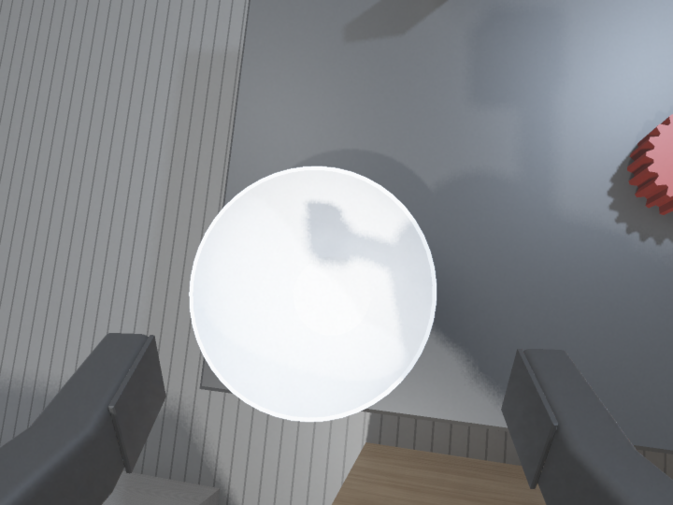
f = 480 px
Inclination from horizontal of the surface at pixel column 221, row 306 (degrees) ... 62
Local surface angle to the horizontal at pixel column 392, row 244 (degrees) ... 56
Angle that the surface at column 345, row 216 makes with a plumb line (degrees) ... 36
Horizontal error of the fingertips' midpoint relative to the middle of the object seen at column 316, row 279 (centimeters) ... 3.5
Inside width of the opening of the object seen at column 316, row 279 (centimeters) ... 9.6
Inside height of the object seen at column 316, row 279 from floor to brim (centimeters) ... 4.6
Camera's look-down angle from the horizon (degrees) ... 76
